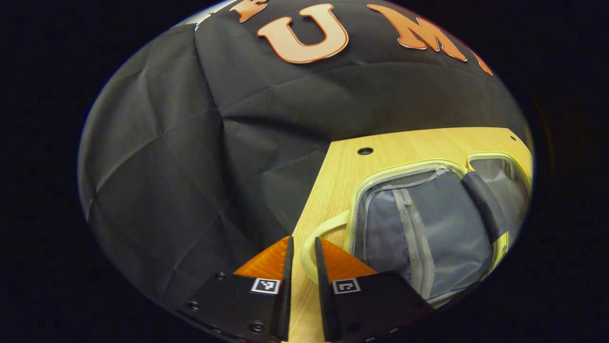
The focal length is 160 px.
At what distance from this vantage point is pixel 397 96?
0.404 meters

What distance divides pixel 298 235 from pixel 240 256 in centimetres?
58.8

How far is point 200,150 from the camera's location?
494mm

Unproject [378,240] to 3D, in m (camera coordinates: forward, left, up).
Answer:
(0.187, -0.110, -0.111)

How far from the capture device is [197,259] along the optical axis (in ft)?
1.299

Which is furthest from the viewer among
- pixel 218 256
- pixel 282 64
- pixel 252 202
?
pixel 252 202

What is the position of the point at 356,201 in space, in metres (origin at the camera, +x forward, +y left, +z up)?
(0.233, -0.084, -0.049)

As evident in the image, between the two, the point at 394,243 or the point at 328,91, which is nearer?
the point at 394,243

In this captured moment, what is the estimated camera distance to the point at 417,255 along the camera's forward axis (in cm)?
13.7

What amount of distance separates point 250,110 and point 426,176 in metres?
0.652

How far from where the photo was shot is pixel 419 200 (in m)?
0.209

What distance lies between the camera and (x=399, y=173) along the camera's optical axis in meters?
0.246

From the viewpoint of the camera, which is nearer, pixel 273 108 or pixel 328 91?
pixel 328 91

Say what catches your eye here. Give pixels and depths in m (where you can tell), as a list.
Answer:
- handle (309,243)
- wooden counter (409,142): 0.442 m
- suitcase (419,224): 0.175 m

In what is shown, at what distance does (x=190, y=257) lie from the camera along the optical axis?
1.215ft

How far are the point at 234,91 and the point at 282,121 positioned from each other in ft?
0.896

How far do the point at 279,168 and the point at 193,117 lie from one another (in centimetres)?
46.6

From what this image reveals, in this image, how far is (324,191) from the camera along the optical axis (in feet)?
1.165
